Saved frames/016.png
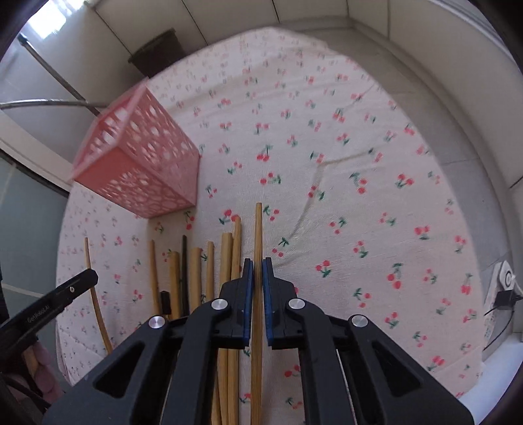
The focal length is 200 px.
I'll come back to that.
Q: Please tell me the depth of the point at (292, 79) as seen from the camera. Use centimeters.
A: 20.6
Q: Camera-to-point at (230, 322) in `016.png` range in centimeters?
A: 6.8
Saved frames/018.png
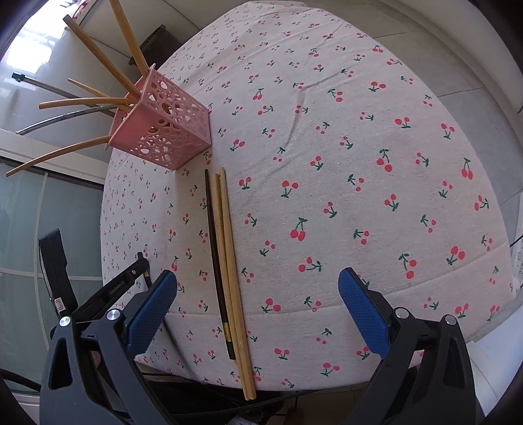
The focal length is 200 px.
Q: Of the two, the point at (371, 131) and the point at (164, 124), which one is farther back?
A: point at (164, 124)
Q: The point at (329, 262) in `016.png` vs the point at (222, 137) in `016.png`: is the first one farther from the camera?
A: no
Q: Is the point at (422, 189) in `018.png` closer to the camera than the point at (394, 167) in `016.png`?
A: yes
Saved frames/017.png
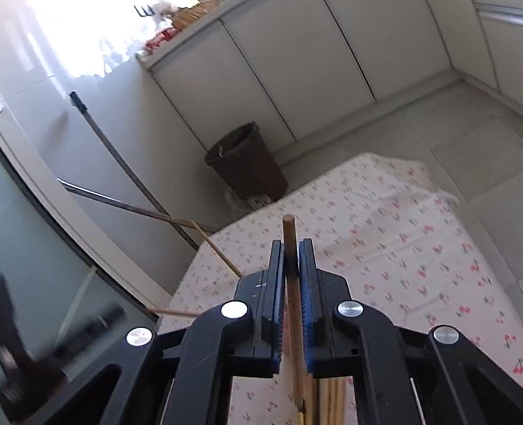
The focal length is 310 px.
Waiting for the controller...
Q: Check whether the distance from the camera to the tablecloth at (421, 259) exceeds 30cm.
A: yes
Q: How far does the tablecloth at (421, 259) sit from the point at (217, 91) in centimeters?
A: 112.0
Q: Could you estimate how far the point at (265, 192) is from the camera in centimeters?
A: 121.9
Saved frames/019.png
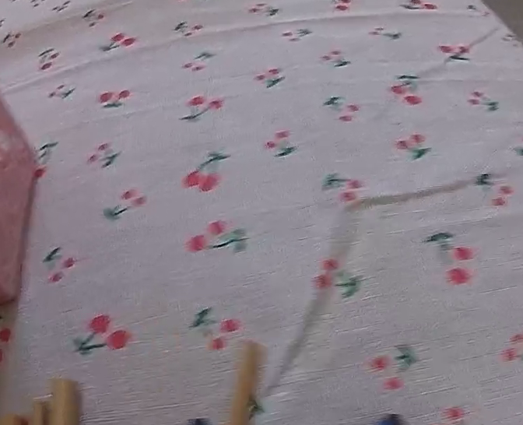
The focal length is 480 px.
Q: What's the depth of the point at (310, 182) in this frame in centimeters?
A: 16.0
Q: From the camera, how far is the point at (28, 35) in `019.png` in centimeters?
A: 24.2
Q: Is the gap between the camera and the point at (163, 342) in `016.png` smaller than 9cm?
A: yes
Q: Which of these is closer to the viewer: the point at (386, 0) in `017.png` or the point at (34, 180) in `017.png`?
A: point at (34, 180) in `017.png`
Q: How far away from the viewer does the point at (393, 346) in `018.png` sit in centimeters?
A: 4.6
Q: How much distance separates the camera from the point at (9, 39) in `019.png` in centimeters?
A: 24.5
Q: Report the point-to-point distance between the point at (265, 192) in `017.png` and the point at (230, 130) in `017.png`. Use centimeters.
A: 35.5
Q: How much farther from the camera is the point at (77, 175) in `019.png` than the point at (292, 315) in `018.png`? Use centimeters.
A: 3.2
